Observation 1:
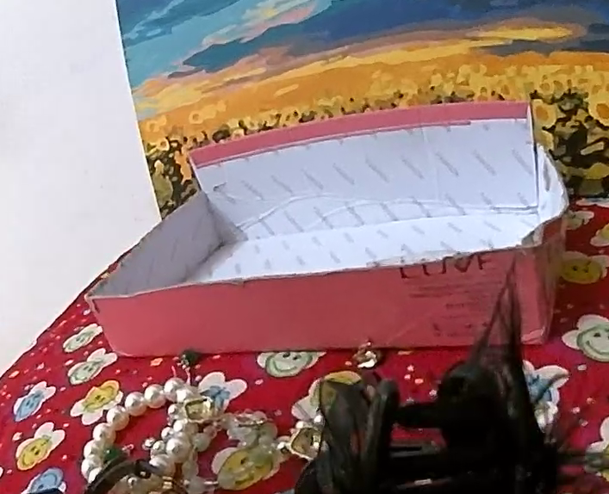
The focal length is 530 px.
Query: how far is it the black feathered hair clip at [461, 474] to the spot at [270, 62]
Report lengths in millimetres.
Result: 430 mm.
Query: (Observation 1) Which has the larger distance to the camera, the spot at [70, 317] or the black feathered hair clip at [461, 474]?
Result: The spot at [70, 317].
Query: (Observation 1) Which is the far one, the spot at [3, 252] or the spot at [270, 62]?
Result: The spot at [3, 252].
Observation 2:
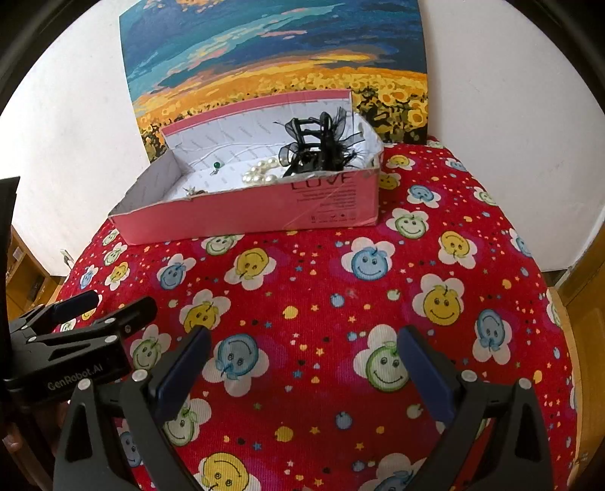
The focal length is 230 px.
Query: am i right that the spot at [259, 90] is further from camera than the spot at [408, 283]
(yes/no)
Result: Yes.
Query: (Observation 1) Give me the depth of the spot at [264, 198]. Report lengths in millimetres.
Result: 451 mm.
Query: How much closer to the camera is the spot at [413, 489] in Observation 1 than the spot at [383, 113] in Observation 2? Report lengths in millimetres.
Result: 189 mm.
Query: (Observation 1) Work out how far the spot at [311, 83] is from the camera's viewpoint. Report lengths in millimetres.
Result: 451 mm.
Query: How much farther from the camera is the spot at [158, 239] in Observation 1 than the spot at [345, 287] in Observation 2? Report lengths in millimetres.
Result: 260 mm.
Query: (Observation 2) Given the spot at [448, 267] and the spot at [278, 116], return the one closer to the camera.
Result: The spot at [448, 267].
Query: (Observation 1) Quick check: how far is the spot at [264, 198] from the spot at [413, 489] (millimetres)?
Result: 377 mm.
